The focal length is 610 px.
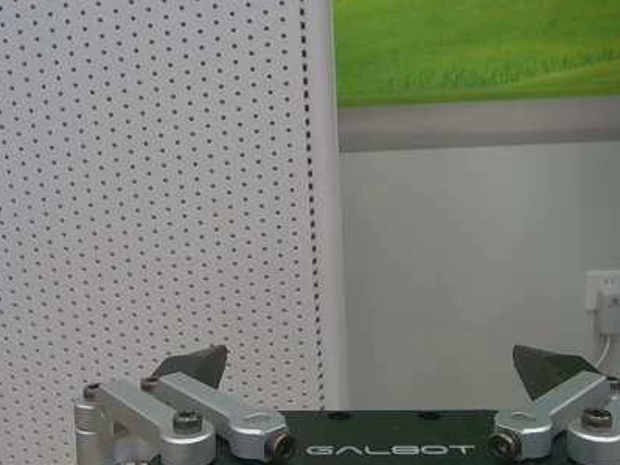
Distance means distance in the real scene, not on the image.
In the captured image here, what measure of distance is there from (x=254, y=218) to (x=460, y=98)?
62.0cm

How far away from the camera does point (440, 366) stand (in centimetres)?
127.1

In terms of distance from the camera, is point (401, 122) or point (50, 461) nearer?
point (50, 461)

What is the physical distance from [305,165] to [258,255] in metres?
0.11

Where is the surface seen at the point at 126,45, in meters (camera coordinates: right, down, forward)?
(-0.188, -0.192, 0.635)

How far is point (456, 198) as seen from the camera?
1179 millimetres

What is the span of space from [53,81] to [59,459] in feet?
1.47

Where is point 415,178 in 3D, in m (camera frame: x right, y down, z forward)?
(0.204, -0.104, 1.175)

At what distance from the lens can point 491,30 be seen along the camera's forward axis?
1.10 meters

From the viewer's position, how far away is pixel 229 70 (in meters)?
0.63

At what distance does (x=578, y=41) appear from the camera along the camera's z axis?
3.571 ft

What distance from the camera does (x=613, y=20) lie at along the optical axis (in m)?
1.07

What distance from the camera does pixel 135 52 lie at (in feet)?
2.08

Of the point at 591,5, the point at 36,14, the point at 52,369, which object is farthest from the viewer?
the point at 591,5

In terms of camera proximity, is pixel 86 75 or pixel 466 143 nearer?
pixel 86 75

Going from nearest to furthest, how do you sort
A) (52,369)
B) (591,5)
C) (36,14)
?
1. (36,14)
2. (52,369)
3. (591,5)

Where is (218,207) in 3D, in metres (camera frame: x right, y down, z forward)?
(-0.099, -0.027, 0.670)

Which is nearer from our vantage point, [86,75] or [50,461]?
[86,75]

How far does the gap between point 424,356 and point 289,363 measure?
62.6 centimetres

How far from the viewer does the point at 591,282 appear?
1.20m

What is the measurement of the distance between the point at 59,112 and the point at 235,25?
0.685ft

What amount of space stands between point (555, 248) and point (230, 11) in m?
0.84

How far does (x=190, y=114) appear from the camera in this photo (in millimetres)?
647
